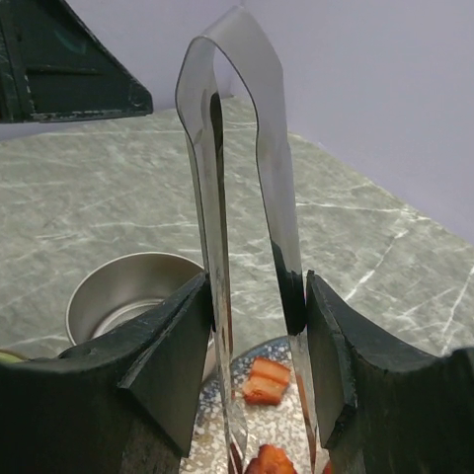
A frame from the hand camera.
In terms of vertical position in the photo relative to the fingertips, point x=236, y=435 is further down.
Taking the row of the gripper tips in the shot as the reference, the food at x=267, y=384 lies below it.
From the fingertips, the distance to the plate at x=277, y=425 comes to 7.7 inches.
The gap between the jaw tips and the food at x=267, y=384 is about 7.3 inches.
